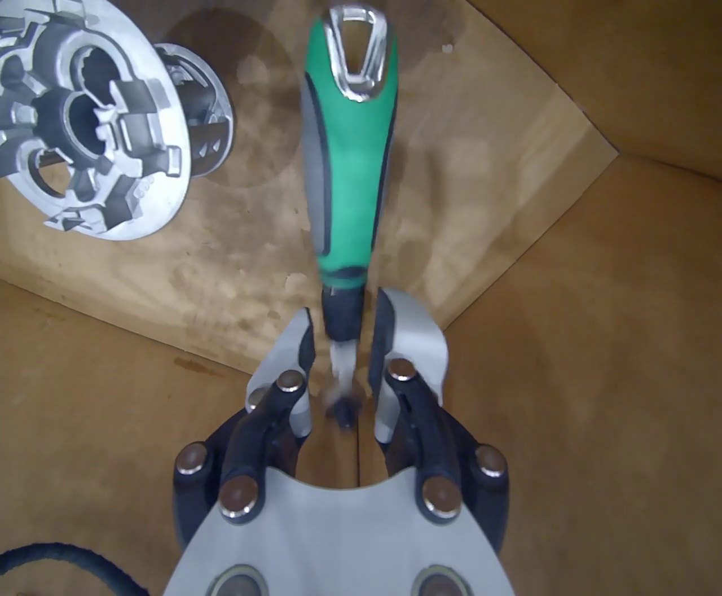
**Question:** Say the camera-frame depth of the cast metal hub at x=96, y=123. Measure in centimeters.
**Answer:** 6.5 cm

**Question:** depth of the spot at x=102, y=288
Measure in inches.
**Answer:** 6.0 in

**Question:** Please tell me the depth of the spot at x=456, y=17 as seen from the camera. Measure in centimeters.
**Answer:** 8.4 cm

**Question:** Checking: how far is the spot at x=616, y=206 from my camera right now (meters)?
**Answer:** 0.105 m

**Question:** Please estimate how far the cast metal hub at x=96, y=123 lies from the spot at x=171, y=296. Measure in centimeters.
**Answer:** 10.9 cm

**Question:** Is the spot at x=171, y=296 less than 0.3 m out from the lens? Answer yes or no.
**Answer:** yes

